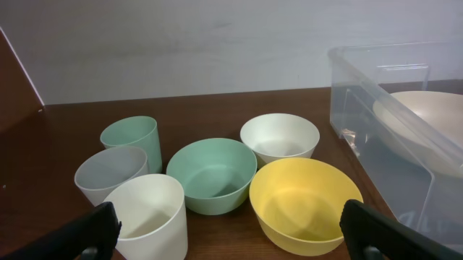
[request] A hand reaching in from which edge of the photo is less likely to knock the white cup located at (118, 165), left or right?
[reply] right
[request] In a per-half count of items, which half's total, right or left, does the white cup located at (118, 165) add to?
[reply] left
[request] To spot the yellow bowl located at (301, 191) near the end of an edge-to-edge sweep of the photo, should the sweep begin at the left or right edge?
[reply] left
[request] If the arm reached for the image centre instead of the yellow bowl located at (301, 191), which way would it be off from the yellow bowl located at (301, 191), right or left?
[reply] left
